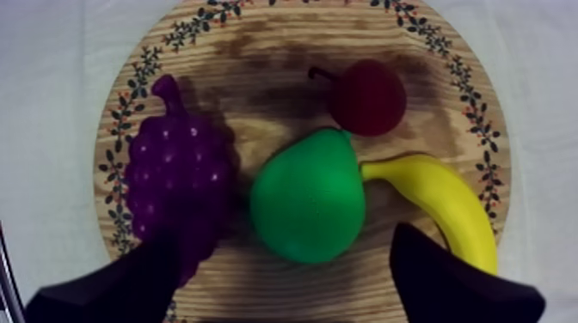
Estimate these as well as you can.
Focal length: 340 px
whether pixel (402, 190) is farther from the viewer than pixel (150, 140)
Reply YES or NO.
YES

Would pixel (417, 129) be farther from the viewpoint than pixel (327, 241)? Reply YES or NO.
YES

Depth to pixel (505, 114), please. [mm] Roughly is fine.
Close to 238 mm.

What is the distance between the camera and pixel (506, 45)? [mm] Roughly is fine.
Maybe 237 mm.

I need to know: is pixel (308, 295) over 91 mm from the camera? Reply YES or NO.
YES

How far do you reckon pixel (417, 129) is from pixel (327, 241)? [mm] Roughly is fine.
roughly 111 mm

